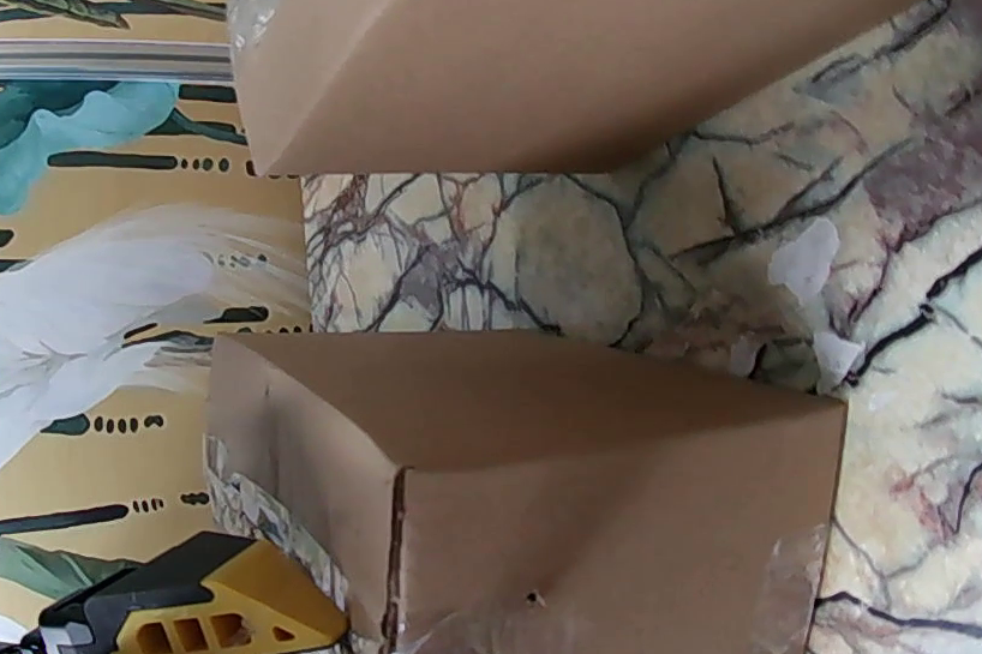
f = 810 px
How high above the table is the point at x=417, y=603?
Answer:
0.157 m
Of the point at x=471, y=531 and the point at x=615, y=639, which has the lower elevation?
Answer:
the point at x=615, y=639
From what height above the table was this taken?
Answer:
0.231 m
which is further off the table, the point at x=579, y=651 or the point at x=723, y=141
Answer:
the point at x=579, y=651
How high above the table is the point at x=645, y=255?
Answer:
0.000 m
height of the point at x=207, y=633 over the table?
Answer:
0.203 m
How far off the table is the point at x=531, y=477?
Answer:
0.128 m
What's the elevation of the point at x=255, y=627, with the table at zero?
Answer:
0.190 m
